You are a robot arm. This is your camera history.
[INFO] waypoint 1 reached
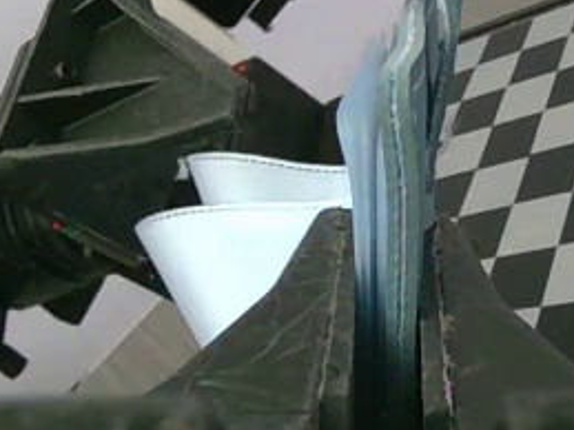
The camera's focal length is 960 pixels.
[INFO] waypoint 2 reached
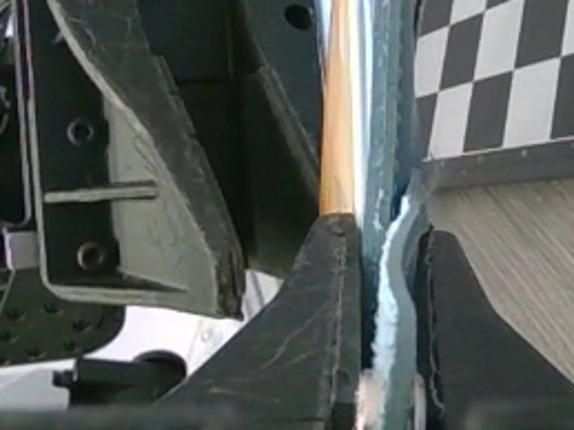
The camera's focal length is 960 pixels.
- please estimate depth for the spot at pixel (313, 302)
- Approx. 108 millimetres.
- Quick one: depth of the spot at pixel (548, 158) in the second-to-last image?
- Approx. 489 millimetres.
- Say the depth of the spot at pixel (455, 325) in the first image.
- Approx. 99 millimetres.
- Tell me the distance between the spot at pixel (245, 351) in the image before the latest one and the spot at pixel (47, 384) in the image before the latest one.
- Approx. 701 millimetres.
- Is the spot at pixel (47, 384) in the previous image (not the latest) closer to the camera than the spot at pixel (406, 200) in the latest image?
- No.
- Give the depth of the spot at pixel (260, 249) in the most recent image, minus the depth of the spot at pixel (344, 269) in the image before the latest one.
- 100 millimetres.
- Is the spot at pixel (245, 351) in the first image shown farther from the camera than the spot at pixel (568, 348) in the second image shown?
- No.
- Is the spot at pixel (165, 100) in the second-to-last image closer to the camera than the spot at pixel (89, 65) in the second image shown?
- No.
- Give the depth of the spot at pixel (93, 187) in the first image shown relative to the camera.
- Approx. 261 millimetres.
